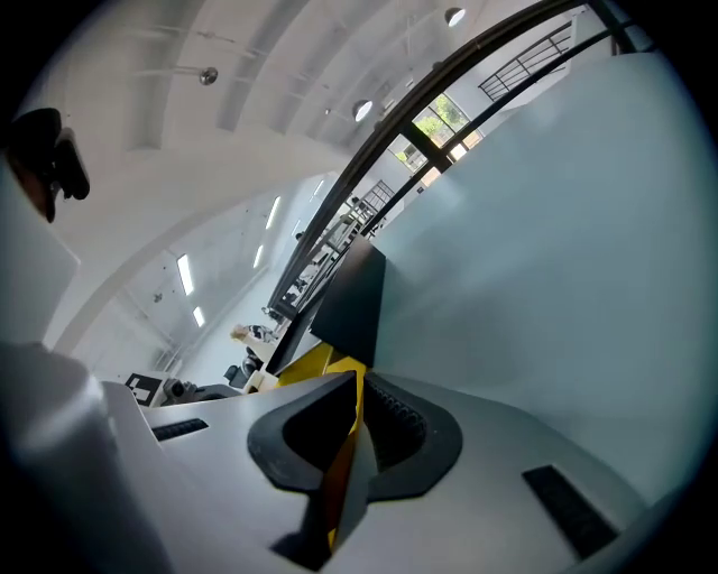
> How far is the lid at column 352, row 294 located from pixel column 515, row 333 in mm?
168 mm
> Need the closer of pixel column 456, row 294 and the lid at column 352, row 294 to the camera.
pixel column 456, row 294
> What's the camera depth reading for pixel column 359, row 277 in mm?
240 mm
